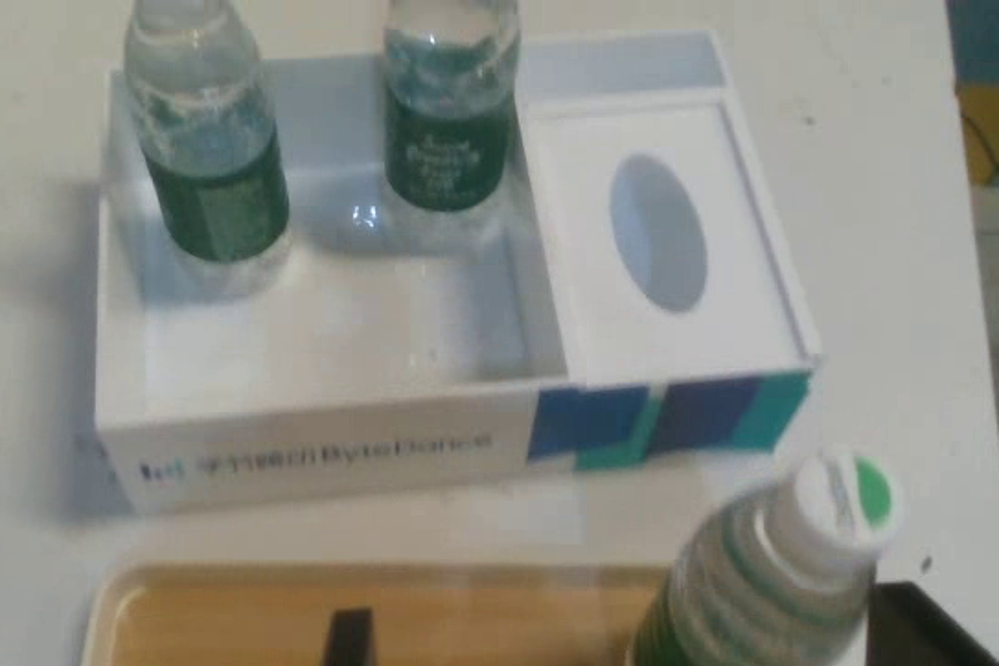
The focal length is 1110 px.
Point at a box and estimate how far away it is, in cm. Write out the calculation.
Position in the image: (633, 326)
Endpoints: (99, 295), (783, 240)
Span in pixels = sqrt((783 - 99)^2 + (295 - 240)^2) = 686 px
True span: about 30.1 cm
Depth = focal length * true span / span in pixels = 1110 * 30.1 / 686 = 48.7 cm
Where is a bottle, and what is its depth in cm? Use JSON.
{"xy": [760, 606], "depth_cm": 34.1}
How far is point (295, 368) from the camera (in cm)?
55.1
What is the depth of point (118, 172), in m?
0.540
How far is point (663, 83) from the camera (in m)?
0.581
